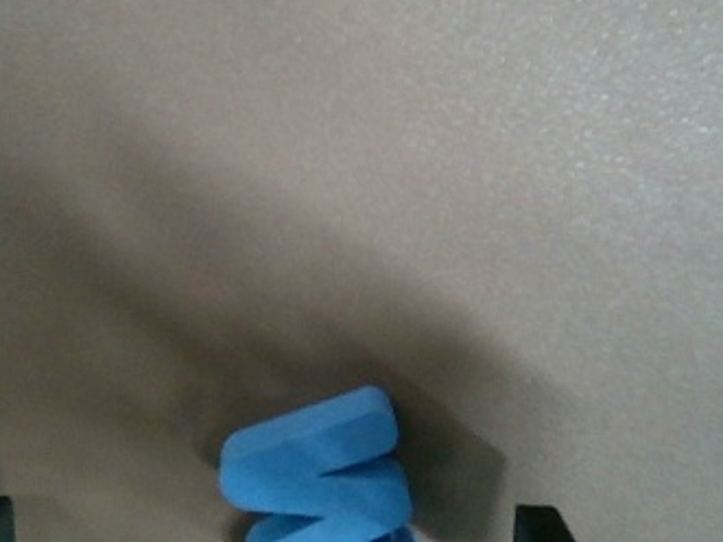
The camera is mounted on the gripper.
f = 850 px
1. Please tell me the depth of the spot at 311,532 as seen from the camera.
Approximately 0.147 m.
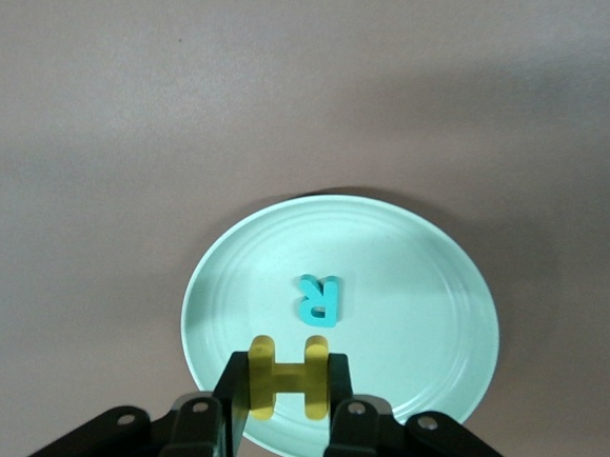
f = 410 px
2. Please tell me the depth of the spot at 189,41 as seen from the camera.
Approximately 0.235 m.
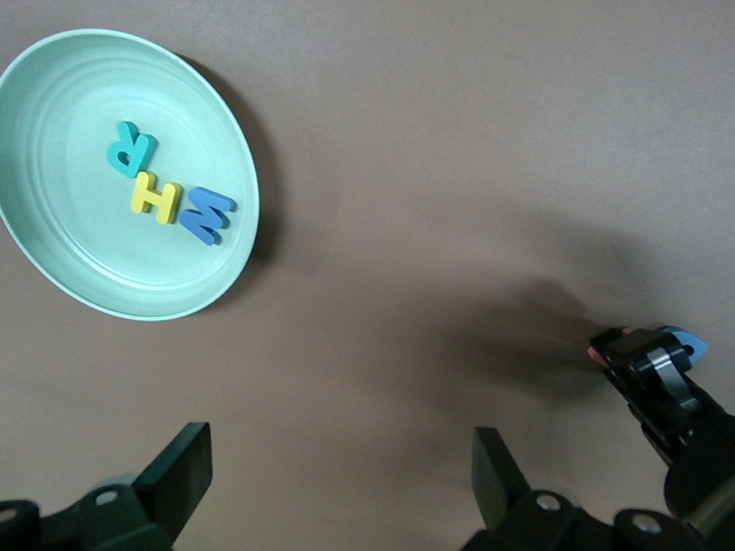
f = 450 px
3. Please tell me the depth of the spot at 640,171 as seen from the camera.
Approximately 0.299 m.
